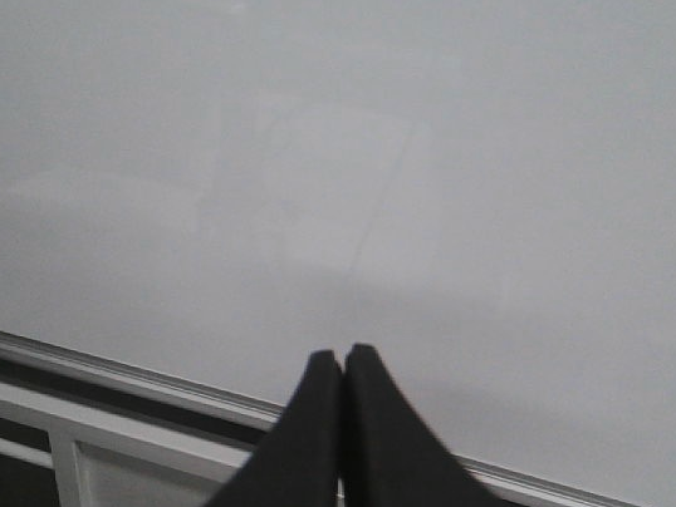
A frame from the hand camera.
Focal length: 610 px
What's the z-distance of pixel (x=382, y=500) from the camera? Answer: 6.9 cm
Estimate the camera's range to pixel (x=465, y=185). Answer: 27.7 cm
I want to know how far pixel (x=464, y=29) is from the camera. Answer: 25.0 cm
Is pixel (x=316, y=403) more remote from the camera than pixel (x=347, y=301)? Answer: Nope
How far does the camera sit from pixel (x=6, y=325)? Answer: 39.5 cm
Any idea how far pixel (x=6, y=325) is from pixel (x=465, y=185)? Answer: 30.0 cm
does pixel (x=21, y=58) sit further than 50 cm away from the lens Answer: Nope
Calculate the distance from pixel (x=382, y=500) to pixel (x=21, y=58). Answer: 31.4 cm
